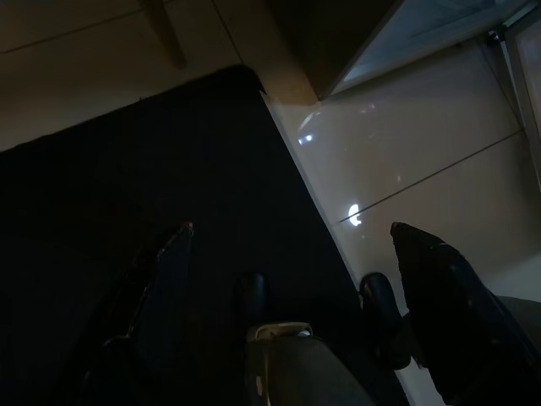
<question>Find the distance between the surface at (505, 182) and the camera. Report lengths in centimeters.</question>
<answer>About 75.9 centimeters from the camera.</answer>
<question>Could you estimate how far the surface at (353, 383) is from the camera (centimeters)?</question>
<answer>Close to 20.9 centimeters.</answer>
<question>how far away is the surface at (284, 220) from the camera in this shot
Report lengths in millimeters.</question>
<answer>I'd say 651 millimeters.</answer>
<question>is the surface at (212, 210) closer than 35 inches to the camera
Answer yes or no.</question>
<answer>Yes.</answer>
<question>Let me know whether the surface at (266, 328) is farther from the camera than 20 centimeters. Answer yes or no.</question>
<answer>Yes.</answer>
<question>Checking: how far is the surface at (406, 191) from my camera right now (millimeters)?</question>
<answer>Maybe 707 millimeters.</answer>
